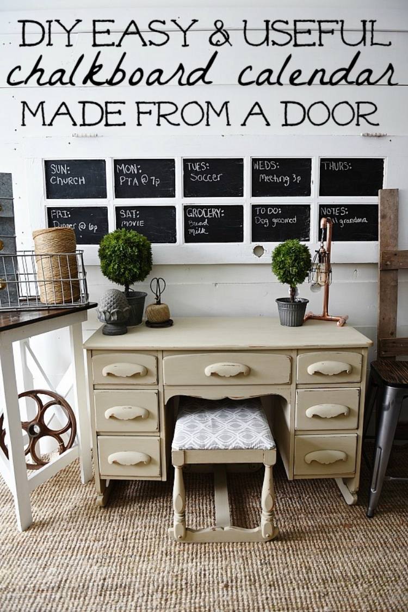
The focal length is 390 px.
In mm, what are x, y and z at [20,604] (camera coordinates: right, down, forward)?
(-640, 1045, 1362)

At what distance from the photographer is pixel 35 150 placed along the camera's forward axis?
2.05m

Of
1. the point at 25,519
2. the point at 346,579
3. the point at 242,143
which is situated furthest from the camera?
the point at 242,143

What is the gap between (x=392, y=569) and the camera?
148 cm

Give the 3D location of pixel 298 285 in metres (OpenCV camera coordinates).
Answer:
(0.53, -0.11, 2.18)

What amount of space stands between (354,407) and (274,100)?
1.58 meters

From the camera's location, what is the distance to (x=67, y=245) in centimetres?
179

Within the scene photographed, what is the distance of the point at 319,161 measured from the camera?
2059 millimetres

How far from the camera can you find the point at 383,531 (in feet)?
5.45

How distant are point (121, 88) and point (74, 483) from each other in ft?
6.76

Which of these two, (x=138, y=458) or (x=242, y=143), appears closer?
(x=138, y=458)

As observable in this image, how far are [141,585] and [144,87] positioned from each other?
224 centimetres

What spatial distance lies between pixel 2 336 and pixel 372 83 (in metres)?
2.15

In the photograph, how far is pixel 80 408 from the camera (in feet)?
6.39

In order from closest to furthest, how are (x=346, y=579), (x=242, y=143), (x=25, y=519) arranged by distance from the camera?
1. (x=346, y=579)
2. (x=25, y=519)
3. (x=242, y=143)

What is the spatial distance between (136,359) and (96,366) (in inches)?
7.1

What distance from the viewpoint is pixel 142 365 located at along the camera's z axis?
65.9 inches

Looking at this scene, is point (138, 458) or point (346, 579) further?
point (138, 458)

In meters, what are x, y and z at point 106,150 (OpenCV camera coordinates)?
(-0.51, -0.82, 2.06)

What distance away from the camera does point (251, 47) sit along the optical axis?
200 cm

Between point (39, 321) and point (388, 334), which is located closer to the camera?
point (39, 321)

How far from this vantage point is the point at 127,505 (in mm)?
1839

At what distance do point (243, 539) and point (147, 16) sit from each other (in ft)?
8.17
